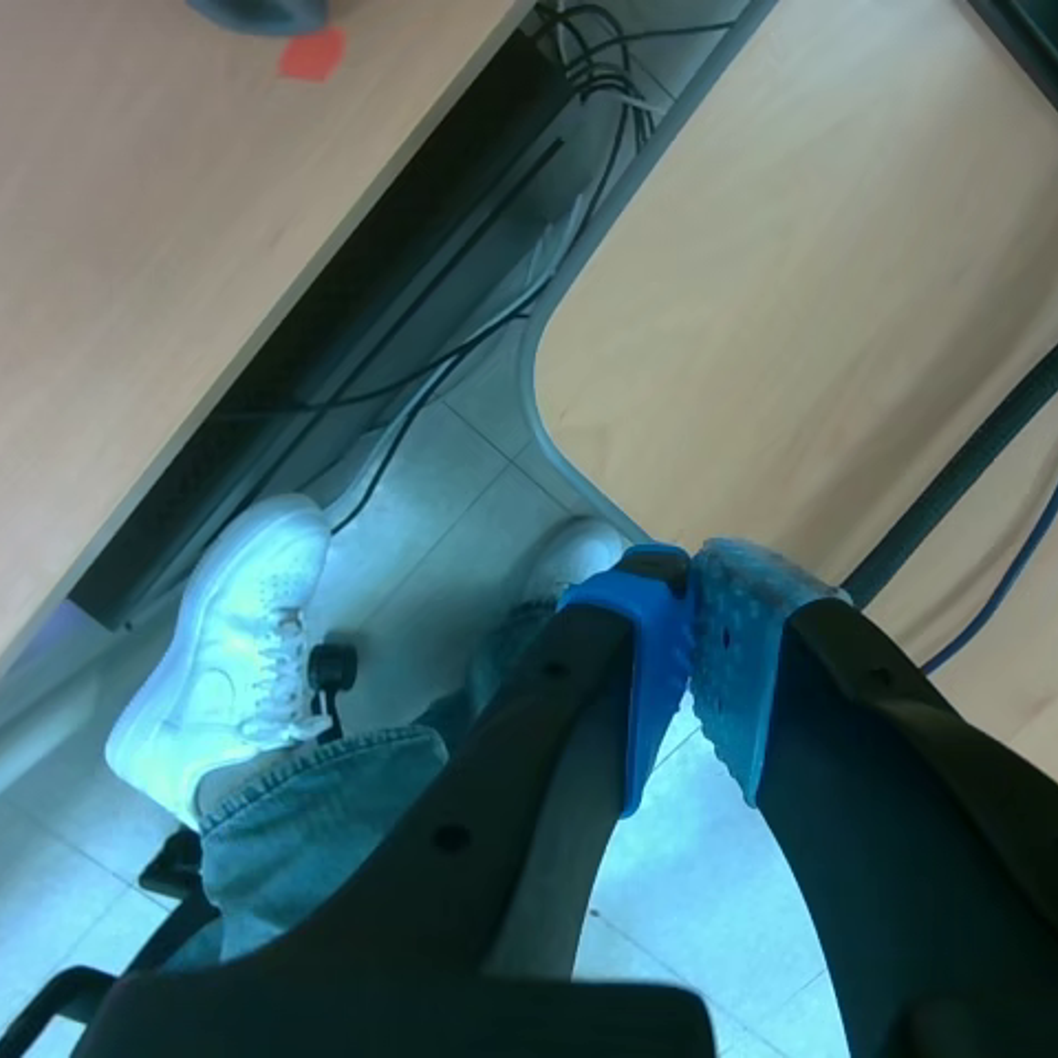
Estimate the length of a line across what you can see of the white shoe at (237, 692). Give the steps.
Real size ≈ 25.3 cm
Opposite edges: (175, 815), (325, 523)
Size in the image = √((325 − 175)² + (815 − 523)²) = 328 px
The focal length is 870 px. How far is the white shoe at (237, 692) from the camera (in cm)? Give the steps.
Depth = focal length × real size ÷ size in the image = 870 × 25.3 ÷ 328 = 67.1 cm
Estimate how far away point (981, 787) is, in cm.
7.3
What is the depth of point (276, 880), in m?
0.633
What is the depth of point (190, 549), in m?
0.624
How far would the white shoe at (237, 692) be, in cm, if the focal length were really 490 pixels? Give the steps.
Depth = focal length × real size ÷ size in the image = 490 × 25.3 ÷ 328 = 37.8 cm
